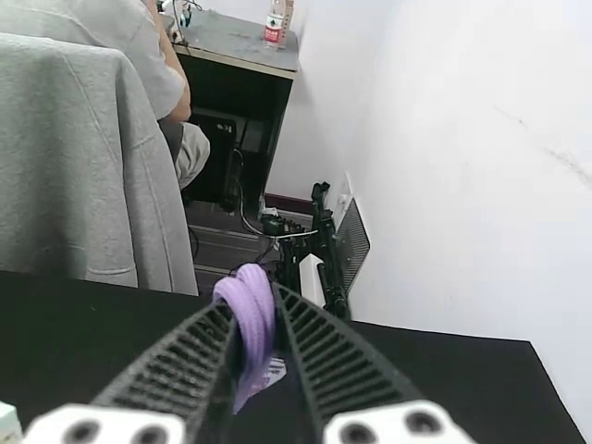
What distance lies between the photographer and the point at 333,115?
1.797 metres

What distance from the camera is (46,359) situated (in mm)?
430

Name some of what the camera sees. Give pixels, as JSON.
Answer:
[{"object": "purple cord", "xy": [249, 310]}]

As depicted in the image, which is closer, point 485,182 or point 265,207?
point 485,182

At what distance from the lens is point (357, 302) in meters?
1.337

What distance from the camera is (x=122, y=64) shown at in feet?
1.825

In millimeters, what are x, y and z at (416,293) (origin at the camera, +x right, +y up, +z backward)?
(298, -178, -985)

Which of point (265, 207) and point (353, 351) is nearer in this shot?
point (353, 351)

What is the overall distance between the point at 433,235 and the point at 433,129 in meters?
0.270

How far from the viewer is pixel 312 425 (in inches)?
3.31

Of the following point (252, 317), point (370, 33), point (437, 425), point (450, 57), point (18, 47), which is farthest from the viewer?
point (370, 33)

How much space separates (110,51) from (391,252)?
854mm

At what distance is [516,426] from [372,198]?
928 mm

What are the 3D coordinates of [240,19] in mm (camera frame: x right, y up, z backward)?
(-221, 894, -1895)

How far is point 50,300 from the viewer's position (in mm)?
485

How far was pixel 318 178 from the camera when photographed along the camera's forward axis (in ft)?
6.451

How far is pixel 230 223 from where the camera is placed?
188.8cm

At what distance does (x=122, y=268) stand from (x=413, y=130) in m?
0.834
